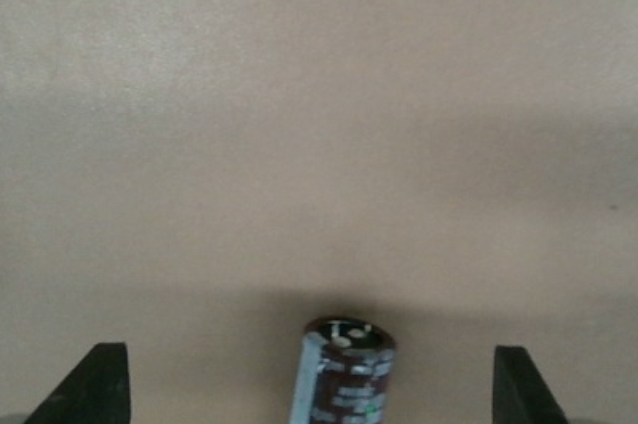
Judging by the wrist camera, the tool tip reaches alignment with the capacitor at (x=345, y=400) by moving down.
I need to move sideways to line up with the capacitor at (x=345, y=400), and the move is 0.4in to the right.
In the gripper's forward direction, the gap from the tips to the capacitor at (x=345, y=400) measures 0.8in.
